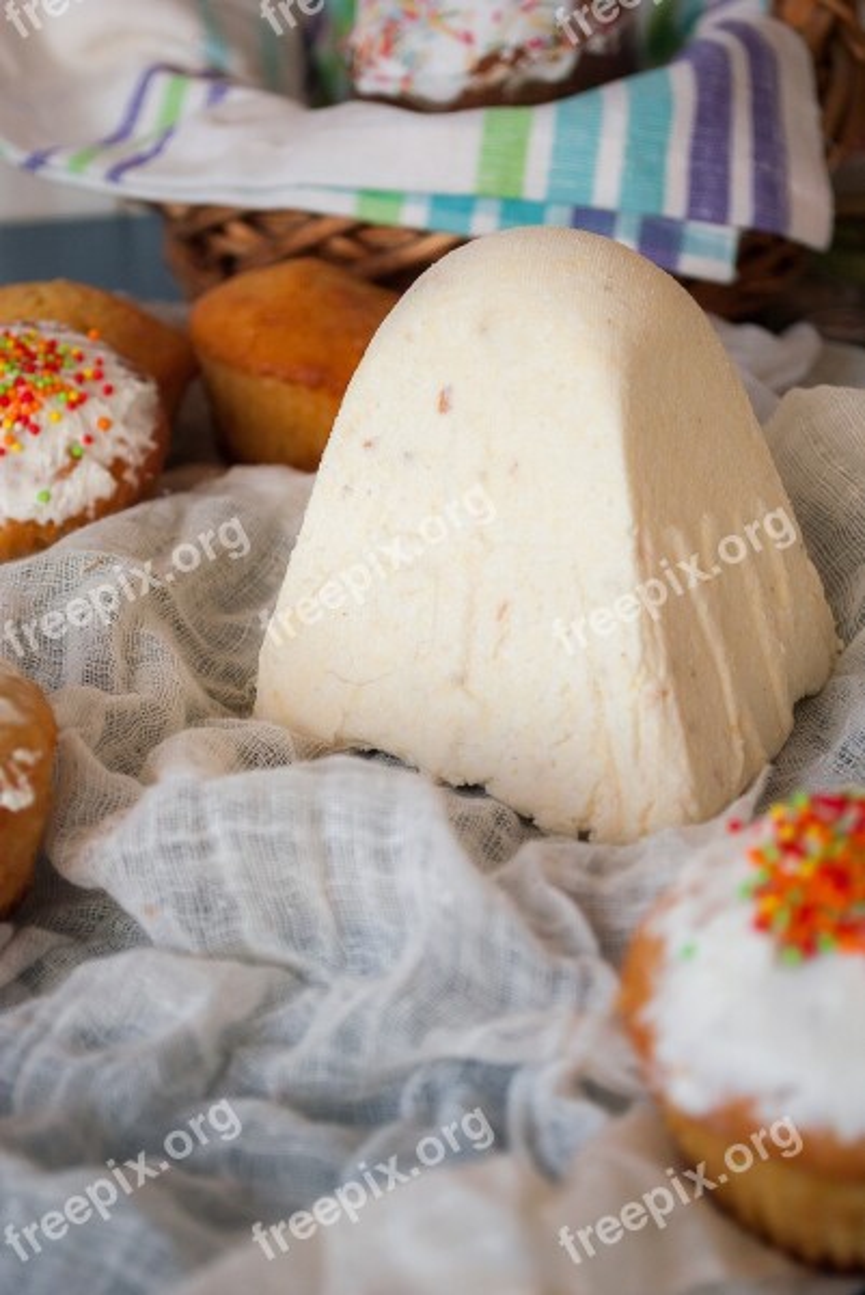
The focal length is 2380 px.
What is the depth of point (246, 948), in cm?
50.0
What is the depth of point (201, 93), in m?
0.744
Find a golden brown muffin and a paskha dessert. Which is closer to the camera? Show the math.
Golden brown muffin: at (283, 355), depth ~ 65.5 cm
Paskha dessert: at (555, 549), depth ~ 52.5 cm
Depths: 52.5 < 65.5
Closer to the camera: paskha dessert
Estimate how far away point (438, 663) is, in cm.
53.7
